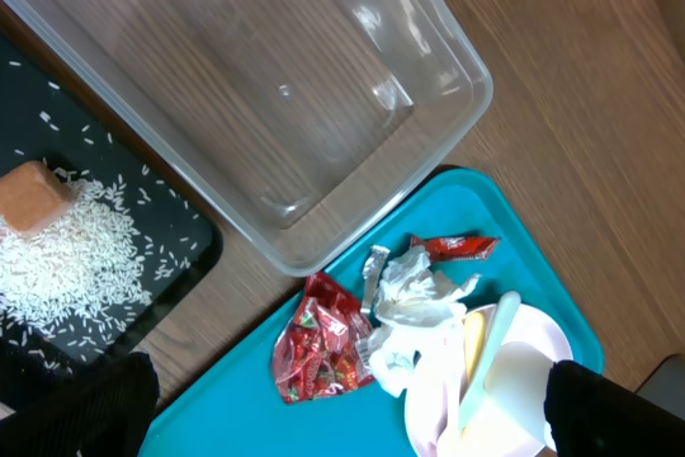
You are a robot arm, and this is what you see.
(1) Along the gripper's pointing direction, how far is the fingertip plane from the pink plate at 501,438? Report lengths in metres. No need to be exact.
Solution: Something like 0.22m.
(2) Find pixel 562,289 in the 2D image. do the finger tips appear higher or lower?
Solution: The finger tips are lower in the 2D image.
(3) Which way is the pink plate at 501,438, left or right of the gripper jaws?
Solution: It's right for the pink plate at 501,438.
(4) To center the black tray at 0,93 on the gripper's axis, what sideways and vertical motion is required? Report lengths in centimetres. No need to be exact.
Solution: It's 24cm to the left and 3cm up.
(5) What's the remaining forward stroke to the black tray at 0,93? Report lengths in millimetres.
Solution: Still 219mm.
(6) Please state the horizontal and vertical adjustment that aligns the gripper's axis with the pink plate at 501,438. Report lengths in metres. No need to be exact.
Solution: Shift 0.15m to the right and 0.31m down.
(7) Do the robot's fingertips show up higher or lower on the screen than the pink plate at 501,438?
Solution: In the photo, the robot's fingertips appear higher than the pink plate at 501,438.
